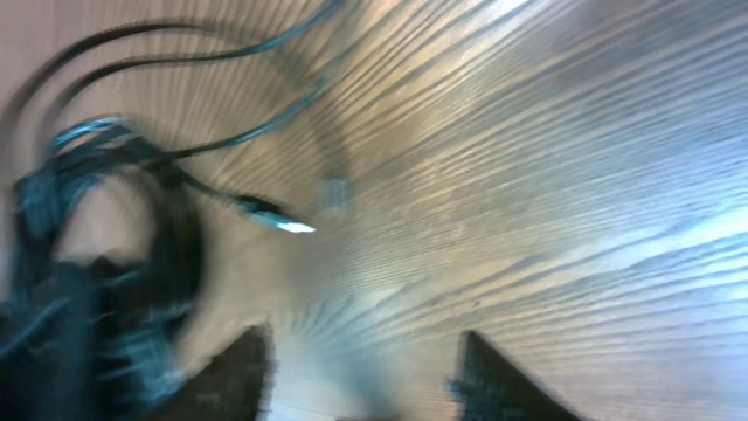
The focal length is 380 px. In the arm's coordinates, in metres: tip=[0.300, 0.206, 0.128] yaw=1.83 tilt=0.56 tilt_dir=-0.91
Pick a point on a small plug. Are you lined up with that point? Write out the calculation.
Small plug: at (265, 212)
Spot straight below the gripper: (511, 136)
Gap right in the picture: about -0.195 m
Gap up in the picture: about -0.125 m
Picture right, in the arm's axes = (cos(yaw), sin(yaw)) = (cos(1.83), sin(1.83)) = (-0.256, 0.967)
Picture up, in the arm's axes = (-sin(yaw), cos(yaw)) = (-0.967, -0.256)
Move = gap right * picture right + gap up * picture up = -0.195 * (-0.256, 0.967) + (-0.125) * (-0.967, -0.256) = (0.171, -0.157) m
New position = tip + move = (0.300, 0.206) + (0.171, -0.157) = (0.471, 0.049) m
Length of the move = sqrt(0.171^2 + (-0.157)^2) = 0.232 m
Lined up (within 0.02 m)? 0.232 >= 0.02, so no
